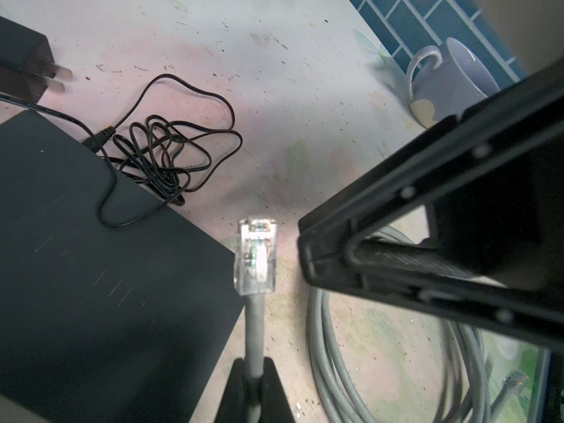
Report the depth value at point (6, 138). (in inches)
4.2 in.
Checking: how far is point (185, 26) from my camera right now, in inches?
9.8 in.
Estimate the distance between the camera and point (416, 115). (in inches)
17.0 in.
Which lies at the greater depth: point (69, 25) or point (86, 117)?
Point (69, 25).
How far off is point (142, 242) from whoever took this picture, in inches?
4.7 in.
Distance of point (353, 32) from the lens, in inches?
18.4 in.
Based on this photo, what's the distance between point (142, 242) and point (86, 117), in inches?
4.2 in.
Point (6, 138) and point (416, 115): distance, in inches?
19.4 in.
